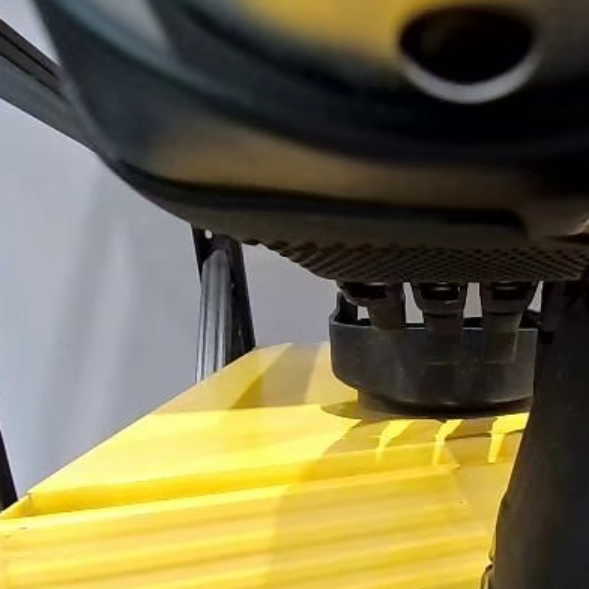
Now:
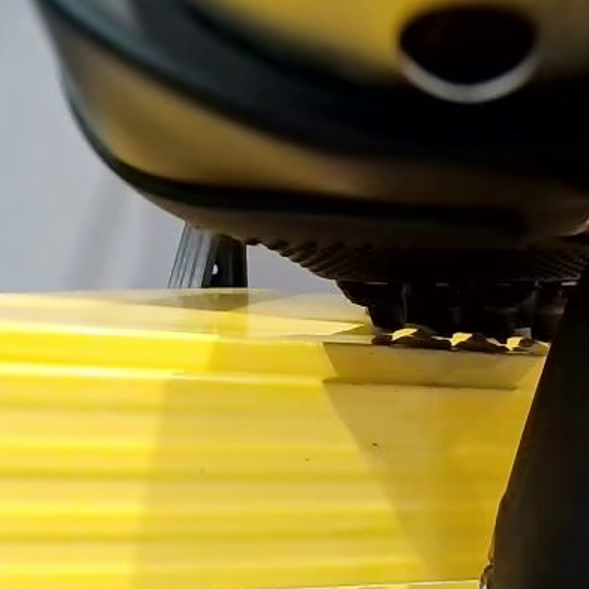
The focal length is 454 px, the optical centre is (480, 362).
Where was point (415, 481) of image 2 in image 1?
[471, 525]
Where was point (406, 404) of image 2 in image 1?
[461, 480]
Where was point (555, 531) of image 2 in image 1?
on the gripper
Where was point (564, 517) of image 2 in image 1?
on the gripper
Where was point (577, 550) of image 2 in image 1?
on the gripper
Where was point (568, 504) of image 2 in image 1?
on the gripper
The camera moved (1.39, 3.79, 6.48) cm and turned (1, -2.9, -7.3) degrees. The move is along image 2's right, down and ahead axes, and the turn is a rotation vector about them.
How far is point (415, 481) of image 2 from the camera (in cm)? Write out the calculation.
In image 1: (471, 525)
Lens distortion: small
Corrected for the turn = (471, 525) rotated by (-1, 2.9, 7.3) degrees = (473, 533)
Shift in x = 473 - 415 = 58 px
Pixels from centre = 473 - 480 = -7 px
Depth = (focal length · move right - pixels from centre · move ahead) / shift = (454 · 1.39 - (-7) · 6.48) / 58 = (631.06 - (-45.36)) / 58 = 676.42 / 58 = 11.7 cm
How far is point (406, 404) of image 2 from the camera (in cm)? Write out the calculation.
In image 1: (461, 480)
Lens distortion: small
Corrected for the turn = (461, 480) rotated by (-1, 2.9, 7.3) degrees = (469, 486)
Shift in y = 486 - 404 = 82 px
Pixels from centre = 486 - 362 = 124 px
Depth = (focal length · move down - pixels from centre · move ahead) / shift = (454 · 3.79 - 124 · 6.48) / 82 = (1720.66 - 803.52) / 82 = 917.14 / 82 = 11.2 cm
